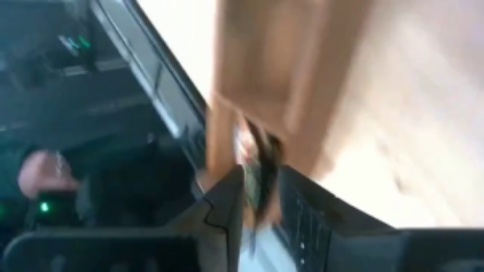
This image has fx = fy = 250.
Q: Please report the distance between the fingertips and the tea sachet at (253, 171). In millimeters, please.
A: 66 millimeters.
